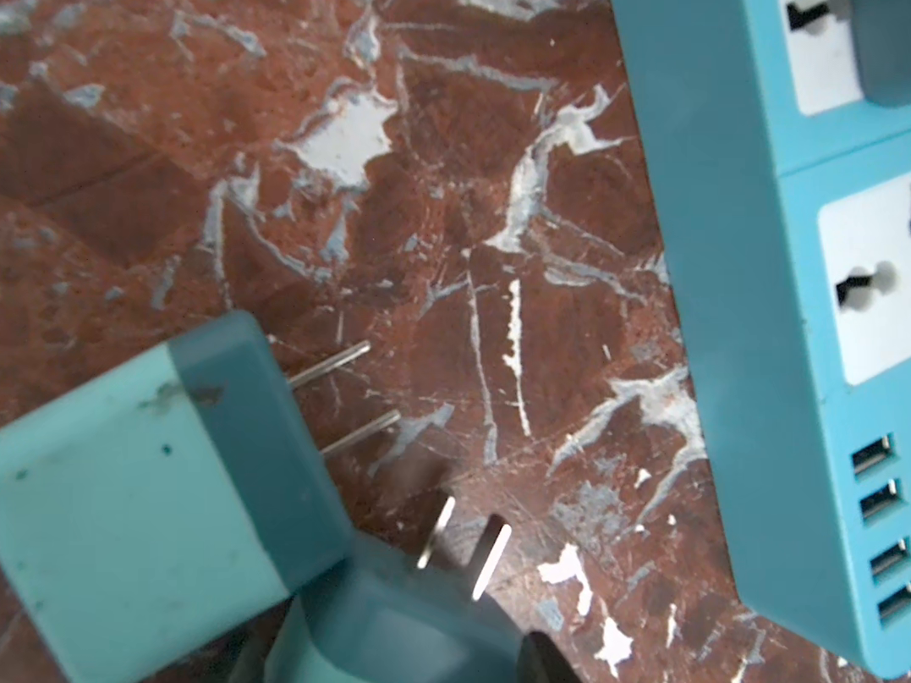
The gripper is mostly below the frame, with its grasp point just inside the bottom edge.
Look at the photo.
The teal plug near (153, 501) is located 4.7 cm from the end effector's fingertips.
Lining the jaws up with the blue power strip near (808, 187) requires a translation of 7.8 cm right and 6.4 cm up.
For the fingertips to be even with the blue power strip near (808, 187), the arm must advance 4.5 cm.
